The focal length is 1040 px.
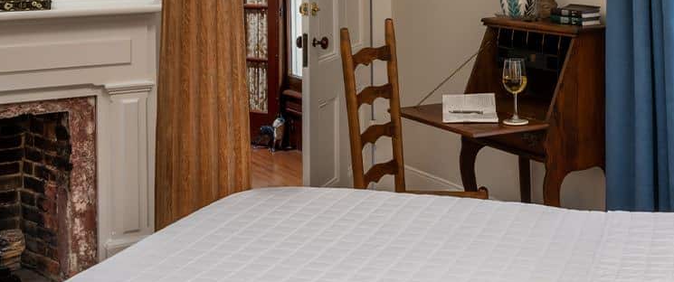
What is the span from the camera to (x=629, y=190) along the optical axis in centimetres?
366

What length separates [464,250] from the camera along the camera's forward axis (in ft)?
5.89

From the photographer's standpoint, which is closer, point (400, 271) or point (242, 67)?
point (400, 271)

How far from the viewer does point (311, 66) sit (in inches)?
178

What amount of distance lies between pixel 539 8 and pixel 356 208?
2122mm

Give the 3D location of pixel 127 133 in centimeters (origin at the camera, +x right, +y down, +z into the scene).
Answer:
(-79, -3, 402)

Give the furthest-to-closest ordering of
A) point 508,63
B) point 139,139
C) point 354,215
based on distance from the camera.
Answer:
point 139,139
point 508,63
point 354,215

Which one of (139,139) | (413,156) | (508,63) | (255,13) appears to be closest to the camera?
(508,63)

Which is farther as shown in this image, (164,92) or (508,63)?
(508,63)

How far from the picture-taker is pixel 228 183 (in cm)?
224

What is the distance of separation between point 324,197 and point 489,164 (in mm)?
2670

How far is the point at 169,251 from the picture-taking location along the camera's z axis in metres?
1.82

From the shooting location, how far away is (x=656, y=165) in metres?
3.59

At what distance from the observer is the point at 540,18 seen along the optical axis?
394 cm

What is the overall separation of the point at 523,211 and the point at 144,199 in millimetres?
2341

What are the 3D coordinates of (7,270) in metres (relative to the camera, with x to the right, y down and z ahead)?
(-1.26, 0.50, 4.12)

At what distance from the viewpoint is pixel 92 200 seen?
403 centimetres

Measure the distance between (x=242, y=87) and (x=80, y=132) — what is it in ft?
6.35

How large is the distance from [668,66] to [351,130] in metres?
1.10

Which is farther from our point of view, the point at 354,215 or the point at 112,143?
the point at 112,143

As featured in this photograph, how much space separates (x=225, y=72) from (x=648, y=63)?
6.14 feet

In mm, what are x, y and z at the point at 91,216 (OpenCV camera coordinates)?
(-924, 286, 4043)

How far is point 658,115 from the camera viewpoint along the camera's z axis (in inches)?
139
